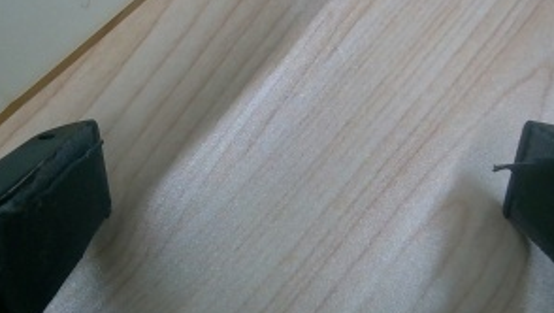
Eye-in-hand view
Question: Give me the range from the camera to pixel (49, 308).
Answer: The camera is 8.7 centimetres from pixel (49, 308).

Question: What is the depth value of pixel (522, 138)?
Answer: I'd say 8.2 centimetres.

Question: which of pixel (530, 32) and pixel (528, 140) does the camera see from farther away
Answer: Pixel (530, 32) is the farther one.

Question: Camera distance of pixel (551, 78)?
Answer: Roughly 10.8 centimetres.

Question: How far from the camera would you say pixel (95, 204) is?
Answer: Looks like 7.9 centimetres.

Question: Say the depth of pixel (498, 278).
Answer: Estimated at 9.1 centimetres.

